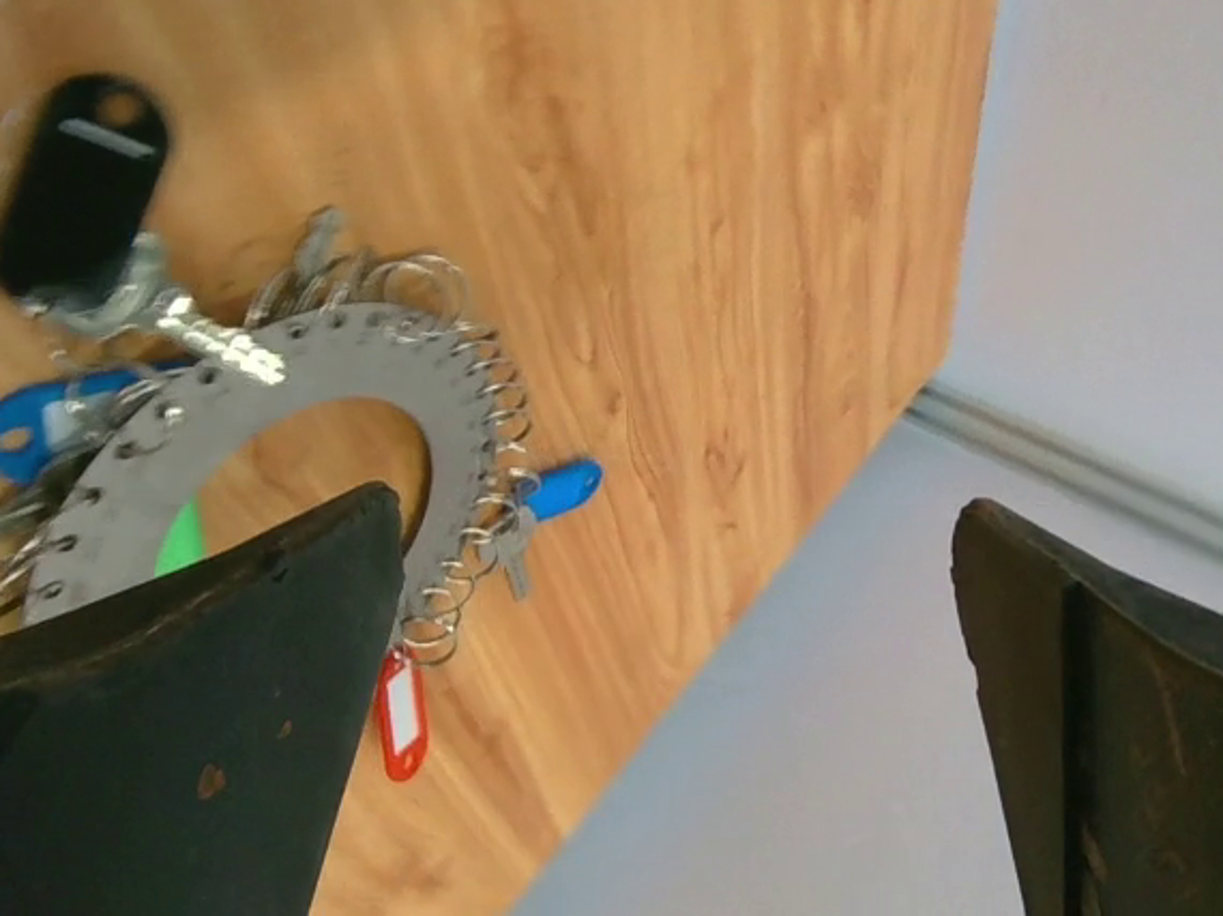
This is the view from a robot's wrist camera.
- Suppose you list the objects from nearest to farthest relative to the camera. Is the black key at x=78, y=176 listed earlier than the blue key at x=550, y=490?
- Yes.
- After turning the image 90 degrees clockwise, is the red key at x=395, y=711 below or above the black key at x=78, y=176?
- Below.
- Sweeping a sheet leftward across the whole view, which ends up covered last: the black key at x=78, y=176 or the red key at x=395, y=711?
- The black key.
- If the two objects were actually the same size, which would look bigger in the image, the black key at x=78, y=176 or the blue key at x=550, y=490?
- The black key.
- If a scanner read this picture from top to bottom, which of the black key at x=78, y=176 or the red key at x=395, y=711 would get scanned last?
- The red key.
